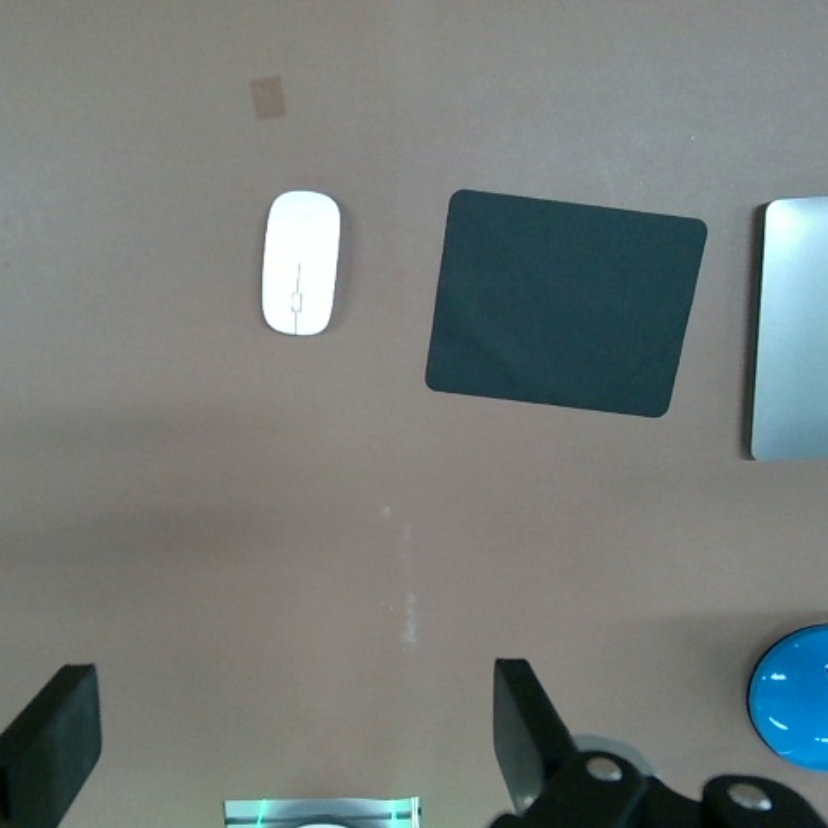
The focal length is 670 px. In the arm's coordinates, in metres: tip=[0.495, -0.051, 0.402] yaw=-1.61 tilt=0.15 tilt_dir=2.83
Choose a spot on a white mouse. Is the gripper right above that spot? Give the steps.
White mouse: at (304, 219)
Where the gripper would land: (348, 383)
Offset right in the image ≈ -0.031 m
Offset up in the image ≈ 0.133 m
Image right, in the arm's axes = (cos(yaw), sin(yaw)) = (cos(-1.61), sin(-1.61)) = (-0.039, -0.999)
Image up, in the arm's axes = (-sin(yaw), cos(yaw)) = (0.999, -0.039)
Move = offset right × image right + offset up × image up = -0.031 × (-0.039, -0.999) + 0.133 × (0.999, -0.039) = (0.134, 0.026) m
New position = tip + move = (0.495, -0.051) + (0.134, 0.026) = (0.629, -0.025) m
Length of the move = √(0.134² + 0.026²) = 0.136 m
Lined up (within 0.02 m)? 0.136 ≥ 0.02, so no
